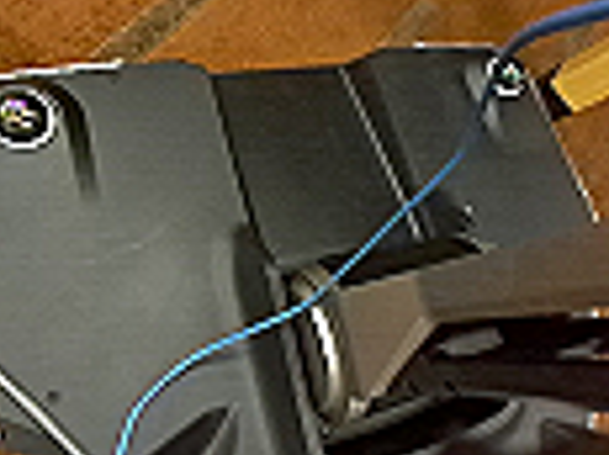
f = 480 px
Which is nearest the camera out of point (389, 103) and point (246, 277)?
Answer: Point (246, 277)
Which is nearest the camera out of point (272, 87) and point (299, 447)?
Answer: Point (299, 447)
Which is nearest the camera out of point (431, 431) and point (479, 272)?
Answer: Point (479, 272)
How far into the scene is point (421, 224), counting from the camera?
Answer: About 50.8 centimetres
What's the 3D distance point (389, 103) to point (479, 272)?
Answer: About 34.2 centimetres
